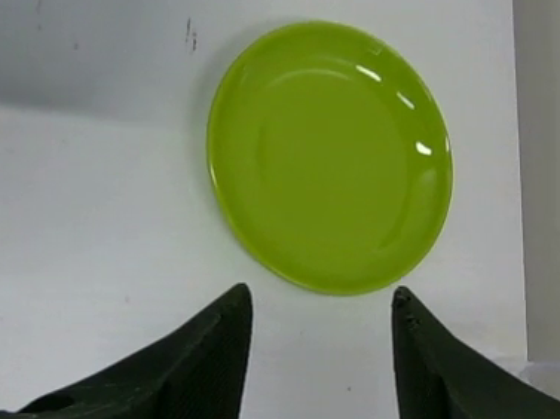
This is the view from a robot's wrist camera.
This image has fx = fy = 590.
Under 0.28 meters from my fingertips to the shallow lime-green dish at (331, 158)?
yes
